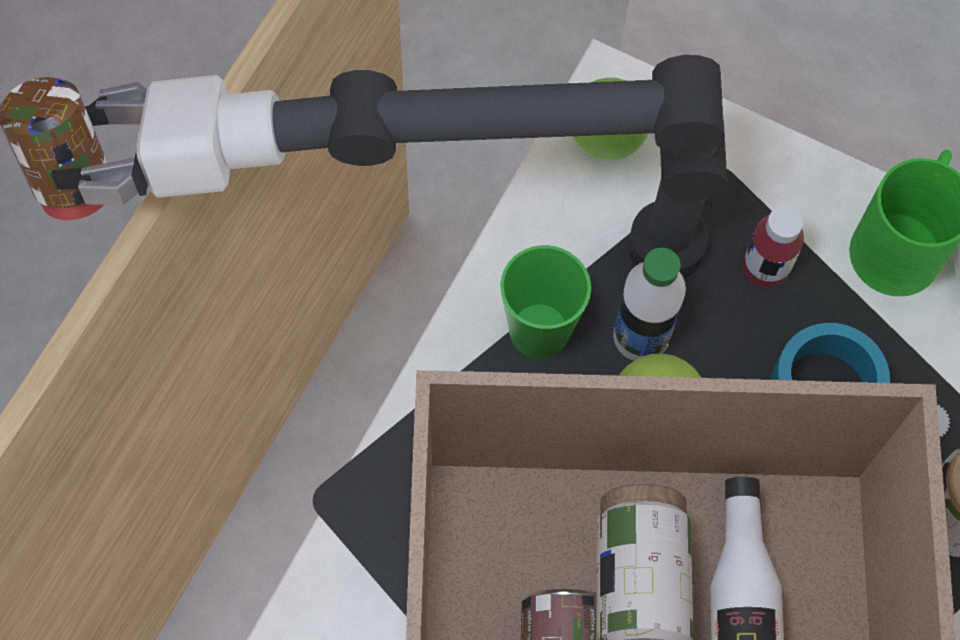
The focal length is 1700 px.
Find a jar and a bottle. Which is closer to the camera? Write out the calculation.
Jar: pixel (51, 141), depth ≈ 136.2 cm
Bottle: pixel (774, 247), depth ≈ 151.1 cm
Compare the depths: 136.2 < 151.1
Closer: jar
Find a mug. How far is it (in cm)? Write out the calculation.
Pixel: (916, 215)
Edges: (877, 291), (951, 152)
Apparent size = √((951 - 877)² + (291 - 152)²) = 157 px
Physical size ≈ 14.3 cm
Depth = focal length · physical size / apparent size = 1700 · 14.3 / 157 = 154.8 cm
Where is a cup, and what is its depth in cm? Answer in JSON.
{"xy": [543, 298], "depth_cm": 155.5}
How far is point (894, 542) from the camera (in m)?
1.382
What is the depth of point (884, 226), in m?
1.489
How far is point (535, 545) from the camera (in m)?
1.483
